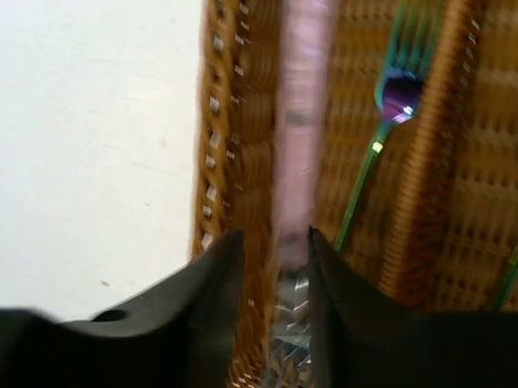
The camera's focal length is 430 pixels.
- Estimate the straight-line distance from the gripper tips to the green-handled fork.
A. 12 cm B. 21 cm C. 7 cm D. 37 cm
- A.
